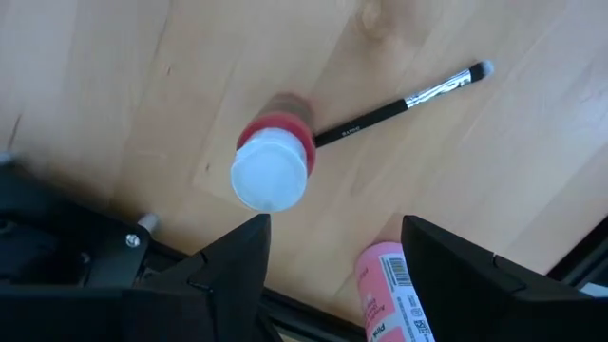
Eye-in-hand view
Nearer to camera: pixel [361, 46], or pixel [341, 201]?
Pixel [361, 46]
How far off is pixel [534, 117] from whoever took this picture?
197 millimetres
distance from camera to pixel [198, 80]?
190 millimetres
